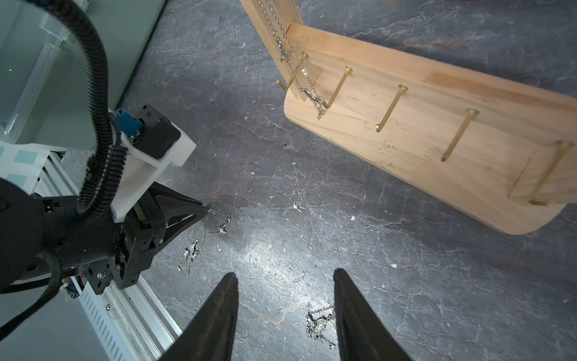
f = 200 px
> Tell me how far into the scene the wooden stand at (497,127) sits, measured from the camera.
11.9 cm.
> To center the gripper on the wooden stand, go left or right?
Right.
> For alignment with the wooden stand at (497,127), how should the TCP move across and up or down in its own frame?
12.5 cm right, 5.8 cm up.
